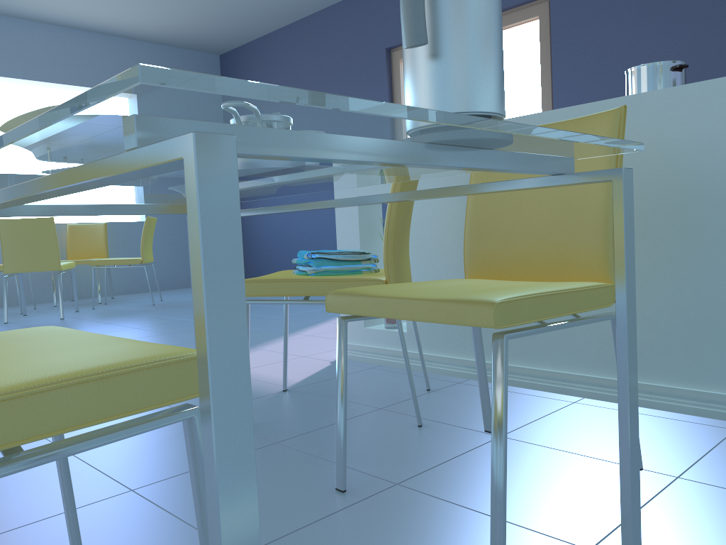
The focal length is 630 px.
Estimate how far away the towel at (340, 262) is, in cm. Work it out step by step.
Edge pixels: (292, 262), (376, 262)
Real size ≈ 23.3 cm
Size in pixels = 376 - 292 = 84 px
Depth = focal length × real size / size in pixels = 630 × 23.3 / 84 = 174.8 cm
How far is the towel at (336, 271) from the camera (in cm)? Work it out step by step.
Edge pixels: (294, 271), (379, 269)
Real size ≈ 23.6 cm
Size in pixels = √((379 - 294)² + (271 - 269)²) = 85 px
Depth = focal length × real size / size in pixels = 630 × 23.6 / 85 = 174.9 cm
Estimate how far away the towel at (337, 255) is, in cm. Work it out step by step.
Edge pixels: (297, 255), (376, 255)
Real size ≈ 21.8 cm
Size in pixels = 376 - 297 = 79 px
Depth = focal length × real size / size in pixels = 630 × 21.8 / 79 = 173.8 cm
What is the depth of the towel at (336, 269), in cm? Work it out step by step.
Edge pixels: (295, 270), (378, 268)
Real size ≈ 22.7 cm
Size in pixels = √((378 - 295)² + (270 - 268)²) = 83 px
Depth = focal length × real size / size in pixels = 630 × 22.7 / 83 = 172.3 cm
